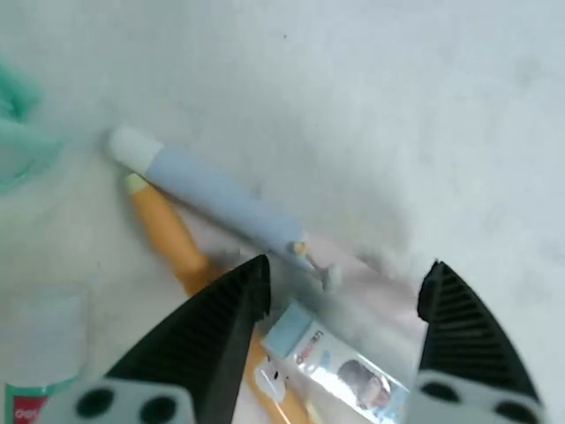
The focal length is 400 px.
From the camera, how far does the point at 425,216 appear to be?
140mm

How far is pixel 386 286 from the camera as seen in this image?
0.14 meters

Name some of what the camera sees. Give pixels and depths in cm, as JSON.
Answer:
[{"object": "small white-and-blue eraser", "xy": [331, 362], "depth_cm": 12.3}, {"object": "pale blue pen", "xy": [221, 199], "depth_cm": 12.6}, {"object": "orange pencil", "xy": [172, 243], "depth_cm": 12.5}]

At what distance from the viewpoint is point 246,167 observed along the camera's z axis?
0.432 ft

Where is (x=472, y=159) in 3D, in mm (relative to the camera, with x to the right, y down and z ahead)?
(64, -19, 141)

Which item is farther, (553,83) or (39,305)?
(553,83)

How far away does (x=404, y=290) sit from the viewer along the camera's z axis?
0.457ft

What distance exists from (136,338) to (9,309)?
0.04 m

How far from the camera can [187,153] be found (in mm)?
129

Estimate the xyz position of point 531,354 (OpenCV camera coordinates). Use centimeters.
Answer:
(8.8, 5.2, 14.6)

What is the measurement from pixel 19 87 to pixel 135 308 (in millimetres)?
77

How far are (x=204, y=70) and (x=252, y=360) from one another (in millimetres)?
95

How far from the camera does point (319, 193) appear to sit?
0.14 m

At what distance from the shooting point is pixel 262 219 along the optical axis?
0.418 feet

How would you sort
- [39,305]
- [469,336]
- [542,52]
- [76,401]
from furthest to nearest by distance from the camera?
[542,52] > [39,305] > [469,336] > [76,401]

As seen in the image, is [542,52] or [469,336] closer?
[469,336]

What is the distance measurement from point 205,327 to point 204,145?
0.197 feet

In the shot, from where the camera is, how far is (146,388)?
7.5 cm
